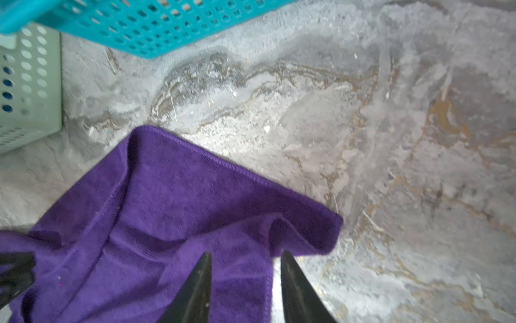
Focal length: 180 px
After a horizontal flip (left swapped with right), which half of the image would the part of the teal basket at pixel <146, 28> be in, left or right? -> Right.
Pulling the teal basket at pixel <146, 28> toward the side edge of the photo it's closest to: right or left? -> Left.
